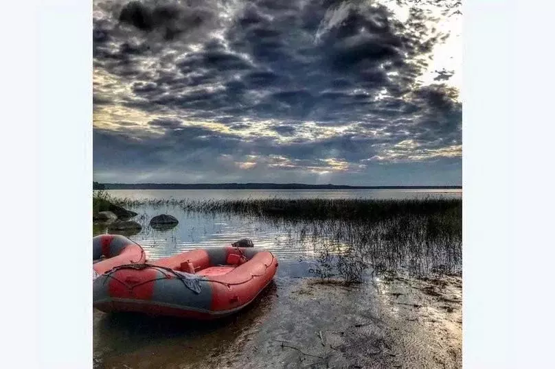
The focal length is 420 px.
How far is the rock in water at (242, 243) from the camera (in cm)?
621.9
